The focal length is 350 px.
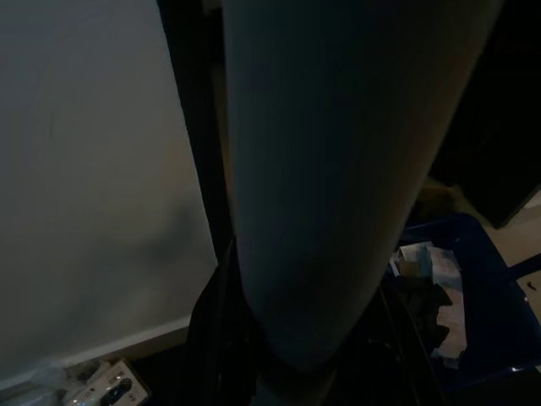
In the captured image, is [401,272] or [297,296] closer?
[297,296]

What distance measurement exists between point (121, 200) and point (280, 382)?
1.244 ft

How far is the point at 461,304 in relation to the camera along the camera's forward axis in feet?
2.09

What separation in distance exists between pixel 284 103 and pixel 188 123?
12.67 inches

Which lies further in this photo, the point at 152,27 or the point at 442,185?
the point at 442,185

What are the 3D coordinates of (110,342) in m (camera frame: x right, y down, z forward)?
(-0.318, 0.275, 0.660)

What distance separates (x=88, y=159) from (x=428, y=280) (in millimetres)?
617

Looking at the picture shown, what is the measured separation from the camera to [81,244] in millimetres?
438

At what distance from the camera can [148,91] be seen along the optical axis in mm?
319

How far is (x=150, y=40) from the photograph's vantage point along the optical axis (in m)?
0.29

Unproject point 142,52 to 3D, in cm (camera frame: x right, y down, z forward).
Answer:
(-11.3, -12.7, 29.2)

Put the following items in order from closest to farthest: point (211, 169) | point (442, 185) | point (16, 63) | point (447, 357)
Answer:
point (16, 63) < point (211, 169) < point (447, 357) < point (442, 185)

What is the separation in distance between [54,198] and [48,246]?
0.279 feet

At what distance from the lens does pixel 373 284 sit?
0.211 ft

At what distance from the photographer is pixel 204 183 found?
0.42m

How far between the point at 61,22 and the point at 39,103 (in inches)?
3.02

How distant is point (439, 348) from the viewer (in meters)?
0.60

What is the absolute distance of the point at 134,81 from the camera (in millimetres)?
309

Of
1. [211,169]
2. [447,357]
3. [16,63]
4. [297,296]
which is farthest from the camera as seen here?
[447,357]

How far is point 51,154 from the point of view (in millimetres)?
332

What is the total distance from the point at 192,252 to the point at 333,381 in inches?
18.79

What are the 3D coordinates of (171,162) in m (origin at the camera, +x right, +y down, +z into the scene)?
(-0.117, -0.044, 0.390)

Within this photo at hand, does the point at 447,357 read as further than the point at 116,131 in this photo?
Yes
